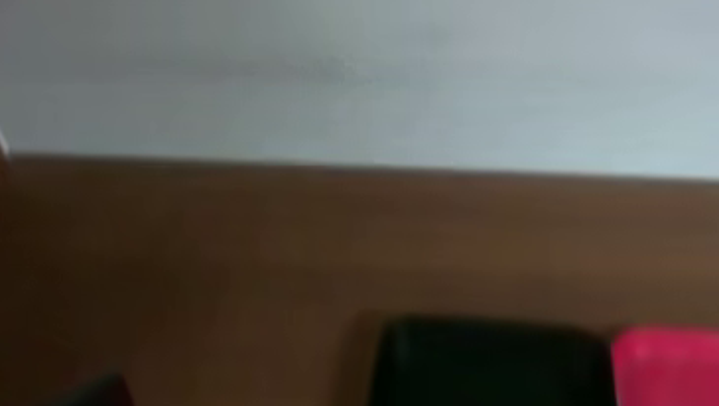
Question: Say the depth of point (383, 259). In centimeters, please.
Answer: 65.1 centimeters.

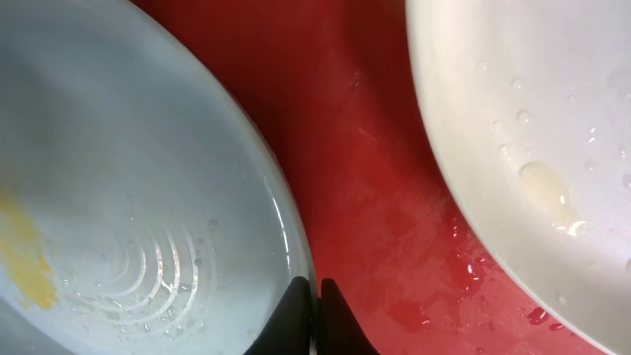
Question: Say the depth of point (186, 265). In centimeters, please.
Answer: 11.0 centimeters.

